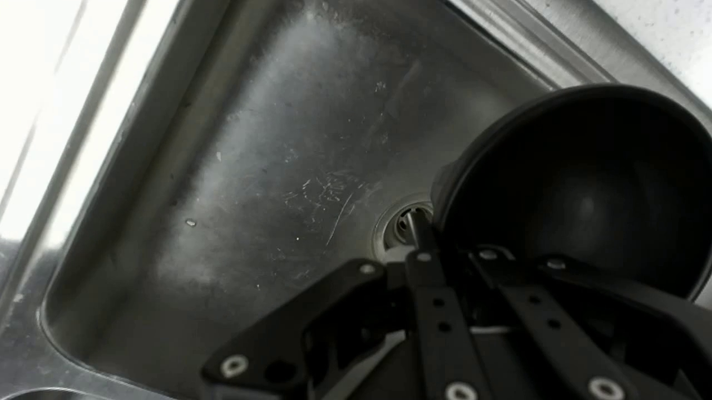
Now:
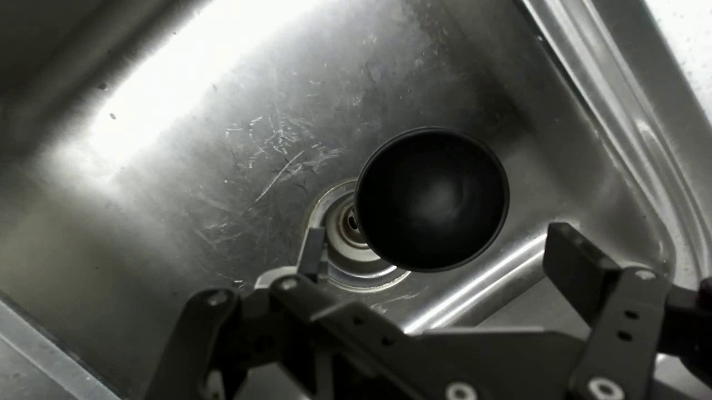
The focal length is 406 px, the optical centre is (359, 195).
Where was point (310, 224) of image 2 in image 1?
[376, 246]
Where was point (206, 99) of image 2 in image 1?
[261, 182]
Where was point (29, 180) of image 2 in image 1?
[150, 296]
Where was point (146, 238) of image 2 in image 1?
[251, 303]
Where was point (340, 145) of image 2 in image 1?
[381, 178]
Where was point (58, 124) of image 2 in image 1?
[152, 245]
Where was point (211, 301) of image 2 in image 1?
on the gripper
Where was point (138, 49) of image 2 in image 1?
[194, 165]
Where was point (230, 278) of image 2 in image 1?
hidden
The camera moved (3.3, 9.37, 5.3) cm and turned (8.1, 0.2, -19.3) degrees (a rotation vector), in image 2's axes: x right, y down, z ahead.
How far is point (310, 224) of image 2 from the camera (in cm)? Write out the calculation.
Match in image 1: (376, 246)
Lens distortion: small
Without the rotation = (376, 246) rotated by (-8.1, -0.2, 19.3) degrees = (347, 307)
Shift in y = 307 - 224 = 83 px
Pixels from centre = 307 - 195 = 112 px
Depth = (focal length * move down - pixels from centre * move ahead) / shift = (406 * 9.37 - 112 * 5.3) / 83 = (3804.22 - 593.6) / 83 = 3210.62 / 83 = 38.7 cm
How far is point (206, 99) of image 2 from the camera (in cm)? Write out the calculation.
Match in image 1: (261, 182)
Lens distortion: small
Without the rotation = (261, 182) rotated by (-8.1, -0.2, 19.3) degrees = (260, 206)
Shift in y = 206 - 99 = 107 px
Pixels from centre = 206 - 195 = 11 px
Depth = (focal length * move down - pixels from centre * move ahead) / shift = (406 * 9.37 - 11 * 5.3) / 107 = (3804.22 - 58.3) / 107 = 3745.92 / 107 = 35.0 cm
